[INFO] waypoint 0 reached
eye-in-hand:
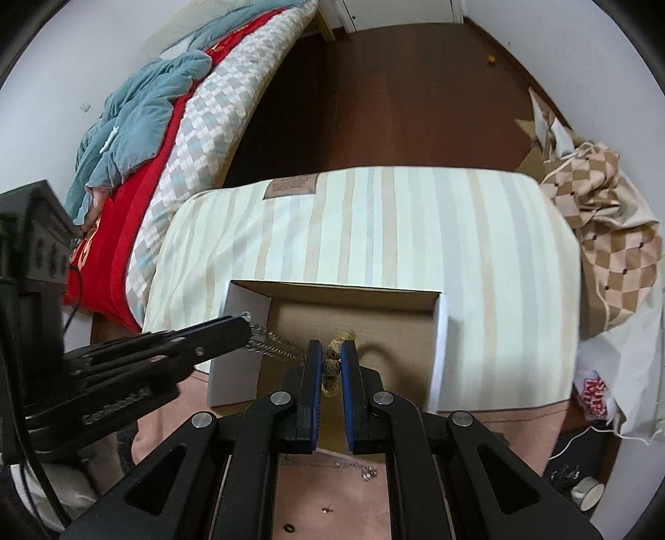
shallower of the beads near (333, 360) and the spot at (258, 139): The beads near (333, 360).
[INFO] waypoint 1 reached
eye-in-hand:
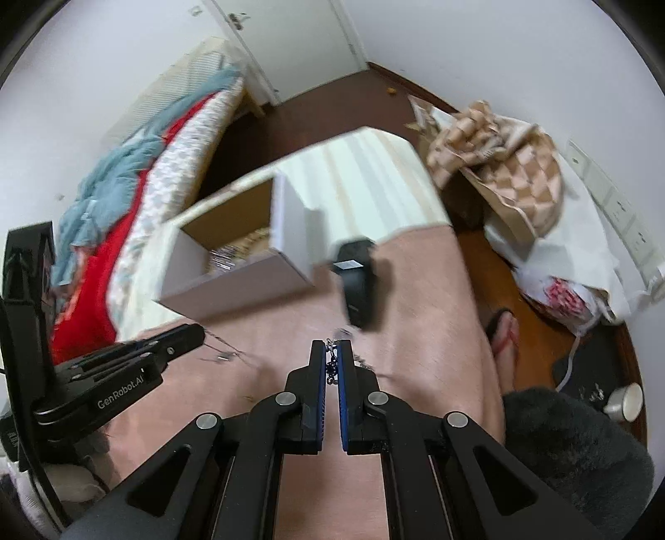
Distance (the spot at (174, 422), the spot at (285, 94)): 247.0cm.
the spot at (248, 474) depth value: 4.3cm.
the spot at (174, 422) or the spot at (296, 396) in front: The spot at (296, 396).
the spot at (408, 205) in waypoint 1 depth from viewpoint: 26.9cm.
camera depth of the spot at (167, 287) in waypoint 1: 27.6cm.
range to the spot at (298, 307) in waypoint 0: 26.1cm.
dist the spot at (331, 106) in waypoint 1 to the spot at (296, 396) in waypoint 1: 186.4cm.
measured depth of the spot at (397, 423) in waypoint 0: 6.7cm.
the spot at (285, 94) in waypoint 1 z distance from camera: 184.1cm.
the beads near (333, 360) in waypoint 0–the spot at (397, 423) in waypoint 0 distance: 5.9cm.
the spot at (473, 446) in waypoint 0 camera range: 5.4cm.
